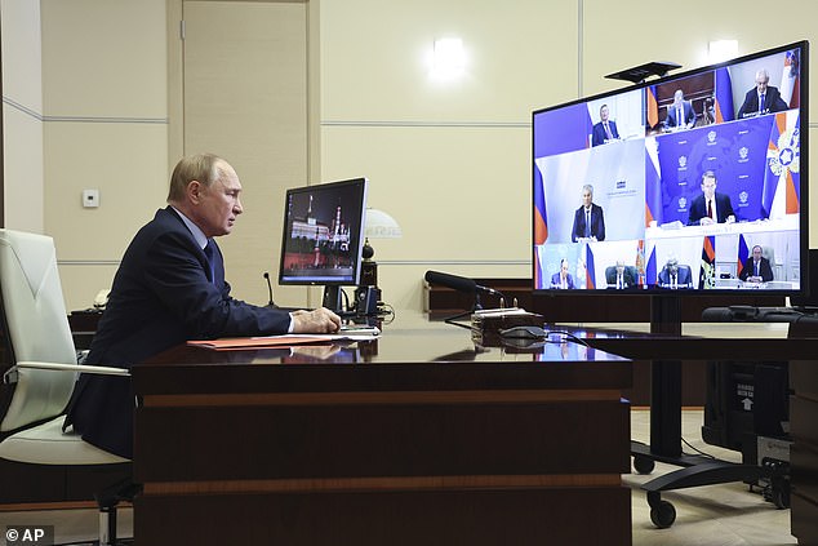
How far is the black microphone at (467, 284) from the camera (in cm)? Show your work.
Edge pixels: (424, 276), (500, 293)
Real size parallel to the image plane ≈ 22.8 cm
Apparent size = √((500 - 424)² + (293 - 276)²) = 78 px
Focal length ≈ 990 px
Distance from the camera = focal length × real size / apparent size = 990 × 22.8 / 78 = 289.4 cm
